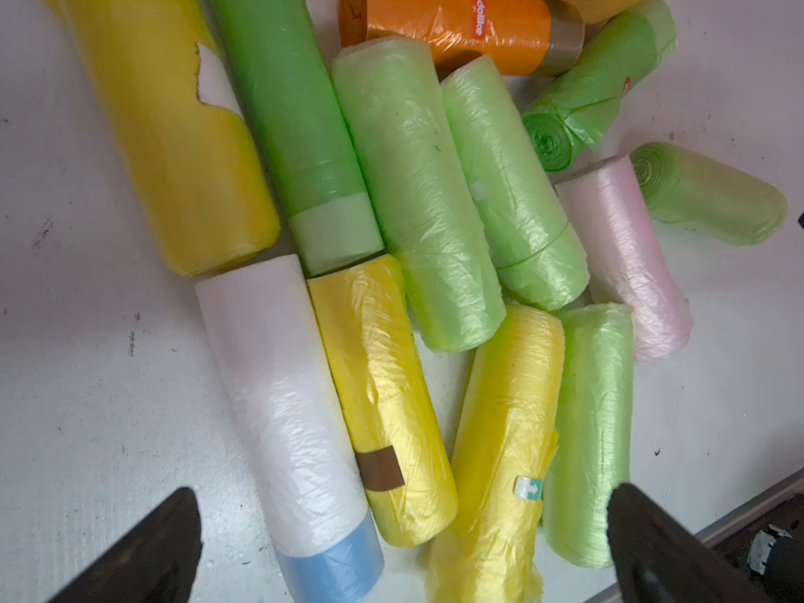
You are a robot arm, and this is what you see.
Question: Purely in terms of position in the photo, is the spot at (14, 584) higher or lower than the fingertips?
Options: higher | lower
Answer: lower

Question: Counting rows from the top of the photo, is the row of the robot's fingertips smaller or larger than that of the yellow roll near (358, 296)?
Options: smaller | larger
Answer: larger

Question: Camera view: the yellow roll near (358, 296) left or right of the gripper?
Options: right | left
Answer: left

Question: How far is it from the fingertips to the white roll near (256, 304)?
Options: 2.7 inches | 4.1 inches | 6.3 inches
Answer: 4.1 inches

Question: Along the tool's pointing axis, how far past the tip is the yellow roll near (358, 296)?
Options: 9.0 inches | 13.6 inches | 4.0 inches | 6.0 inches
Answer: 4.0 inches

